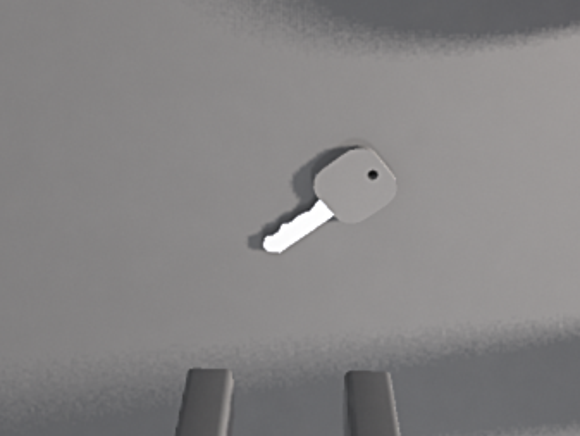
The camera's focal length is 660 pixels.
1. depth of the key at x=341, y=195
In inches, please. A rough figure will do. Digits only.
10
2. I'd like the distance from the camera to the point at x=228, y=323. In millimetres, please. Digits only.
278
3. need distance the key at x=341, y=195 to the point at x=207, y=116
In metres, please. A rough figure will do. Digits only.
0.06
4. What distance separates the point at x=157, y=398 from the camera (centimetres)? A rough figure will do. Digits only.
30
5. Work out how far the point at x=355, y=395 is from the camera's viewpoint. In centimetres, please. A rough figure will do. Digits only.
14
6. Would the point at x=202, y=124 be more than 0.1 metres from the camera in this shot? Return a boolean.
True
